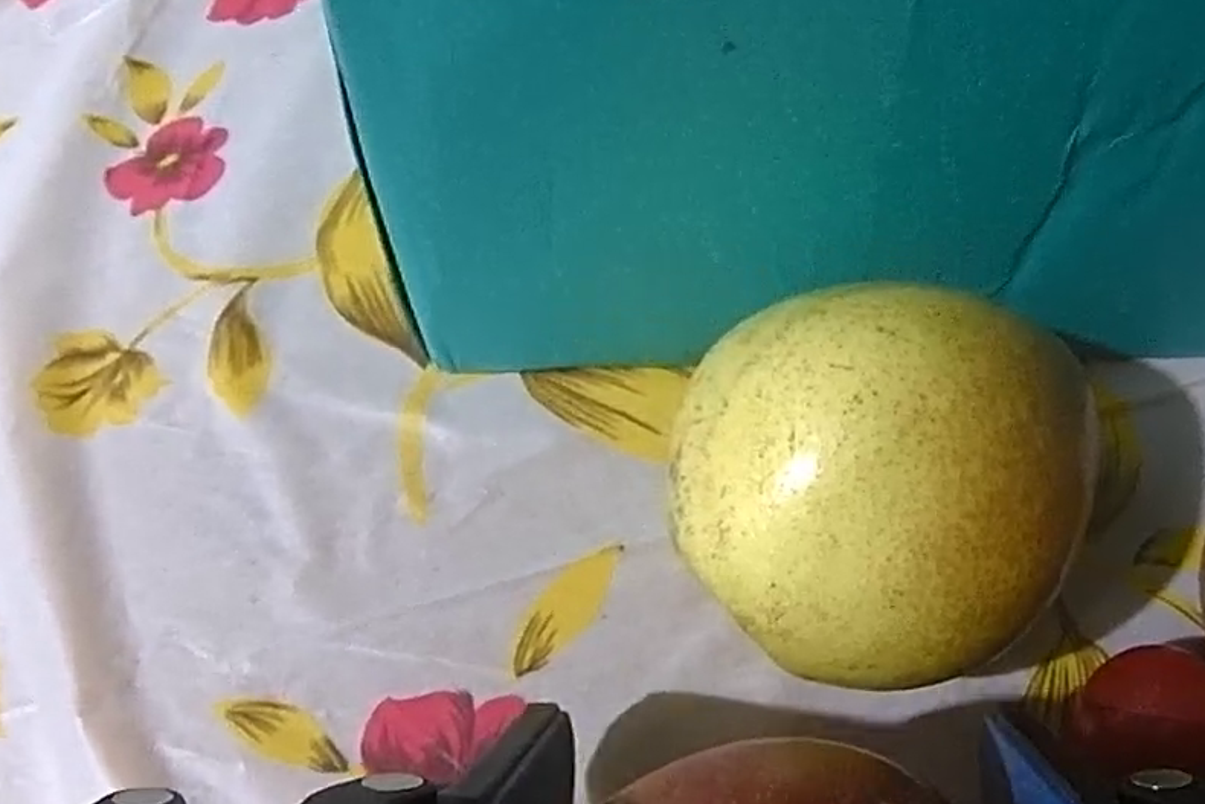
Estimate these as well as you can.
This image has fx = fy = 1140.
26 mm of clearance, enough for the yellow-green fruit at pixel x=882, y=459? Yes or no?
No

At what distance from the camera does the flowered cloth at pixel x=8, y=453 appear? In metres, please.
0.189 m

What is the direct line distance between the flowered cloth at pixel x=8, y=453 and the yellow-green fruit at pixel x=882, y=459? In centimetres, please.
17.1 cm

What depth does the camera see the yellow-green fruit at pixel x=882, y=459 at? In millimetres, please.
141 mm

